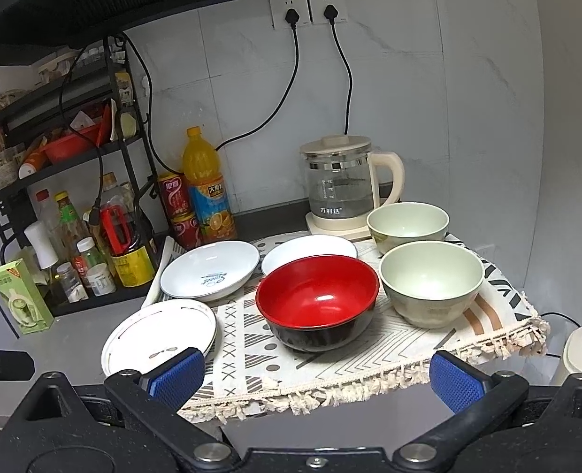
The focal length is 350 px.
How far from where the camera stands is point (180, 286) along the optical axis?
66.4cm

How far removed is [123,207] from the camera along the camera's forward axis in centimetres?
64.1

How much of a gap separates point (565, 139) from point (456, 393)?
1.107 metres

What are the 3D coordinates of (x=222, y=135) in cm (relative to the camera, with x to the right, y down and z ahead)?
(-16.2, -23.8, 79.1)

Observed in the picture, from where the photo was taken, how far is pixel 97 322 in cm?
62.6

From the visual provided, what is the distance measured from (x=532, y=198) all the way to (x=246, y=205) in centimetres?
94.0

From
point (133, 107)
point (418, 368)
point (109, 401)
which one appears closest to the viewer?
point (109, 401)

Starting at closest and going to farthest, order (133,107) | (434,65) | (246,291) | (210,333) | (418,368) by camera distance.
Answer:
1. (418,368)
2. (210,333)
3. (246,291)
4. (133,107)
5. (434,65)

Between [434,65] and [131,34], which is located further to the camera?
[434,65]

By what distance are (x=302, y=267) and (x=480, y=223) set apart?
0.751 meters

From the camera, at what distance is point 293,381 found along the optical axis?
16.63 inches

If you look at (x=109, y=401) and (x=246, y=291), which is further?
(x=246, y=291)

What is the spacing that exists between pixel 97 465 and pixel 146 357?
51.3cm

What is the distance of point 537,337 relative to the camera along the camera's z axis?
0.409 meters

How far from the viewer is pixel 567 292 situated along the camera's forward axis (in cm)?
89.5

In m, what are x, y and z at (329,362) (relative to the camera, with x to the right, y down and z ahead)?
(0.049, 0.167, 0.438)

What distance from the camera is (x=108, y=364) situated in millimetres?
466

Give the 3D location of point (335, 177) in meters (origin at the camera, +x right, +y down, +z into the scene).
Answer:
(0.086, -0.116, 0.677)

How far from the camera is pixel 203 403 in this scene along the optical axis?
0.412m

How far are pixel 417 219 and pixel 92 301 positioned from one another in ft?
2.348

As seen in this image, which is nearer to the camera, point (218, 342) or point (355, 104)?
point (218, 342)

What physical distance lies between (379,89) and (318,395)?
704mm

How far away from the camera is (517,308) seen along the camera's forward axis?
445mm
